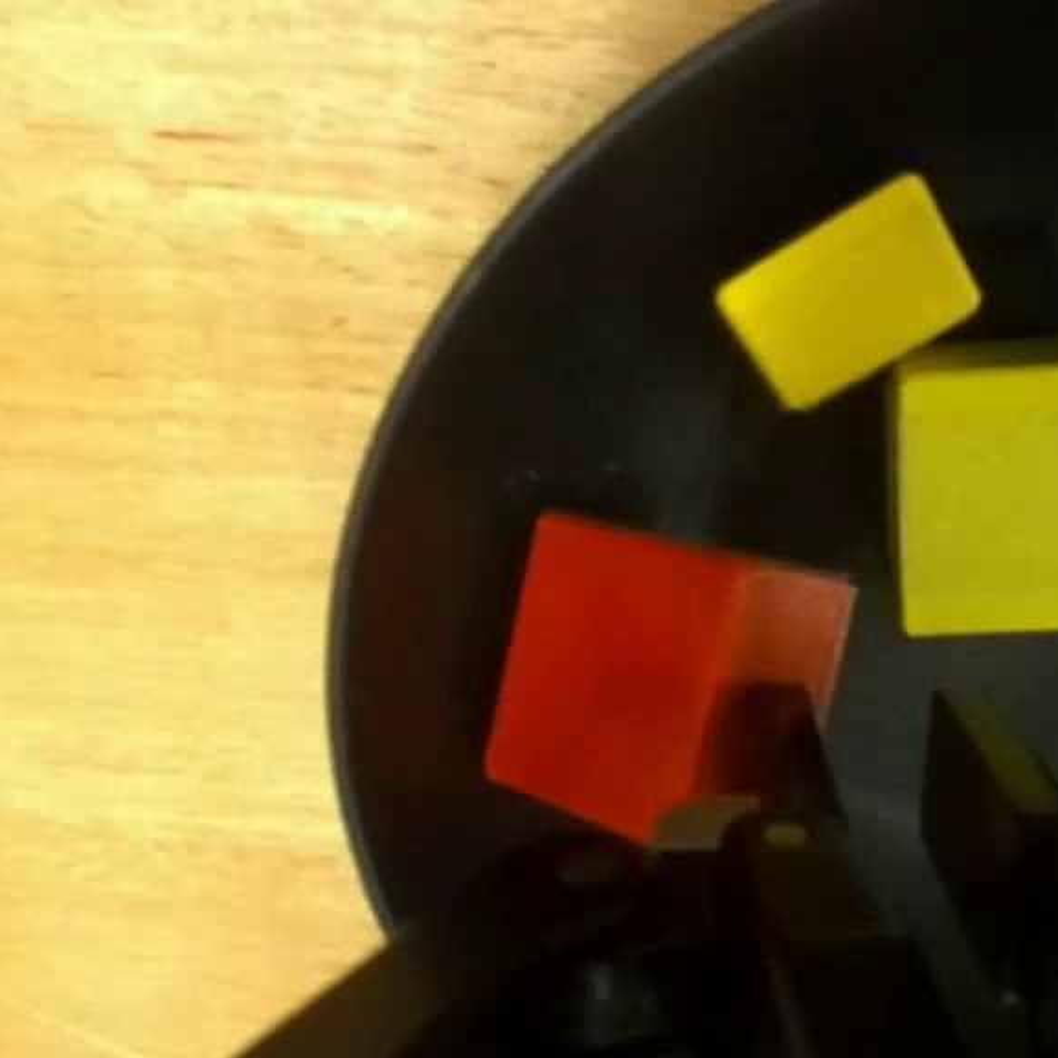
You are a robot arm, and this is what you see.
**Question:** Longest visible extent of the small yellow block at [858, 291]?
(1) 2 inches
(2) 1 inch
**Answer:** 2

